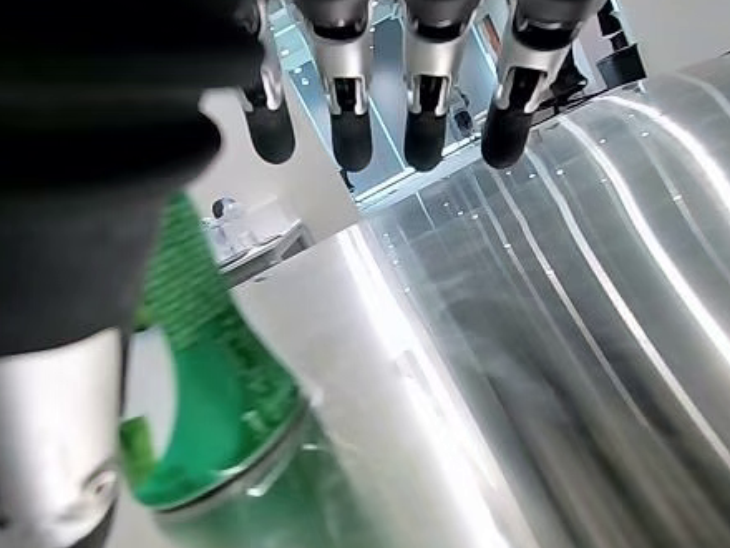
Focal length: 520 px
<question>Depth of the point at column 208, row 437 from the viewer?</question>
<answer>7.1 in.</answer>
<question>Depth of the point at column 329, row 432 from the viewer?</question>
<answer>8.8 in.</answer>
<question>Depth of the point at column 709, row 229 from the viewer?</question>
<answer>8.8 in.</answer>
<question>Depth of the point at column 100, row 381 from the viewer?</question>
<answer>2.8 in.</answer>
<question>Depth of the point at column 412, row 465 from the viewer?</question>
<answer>8.0 in.</answer>
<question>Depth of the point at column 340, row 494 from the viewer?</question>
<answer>8.0 in.</answer>
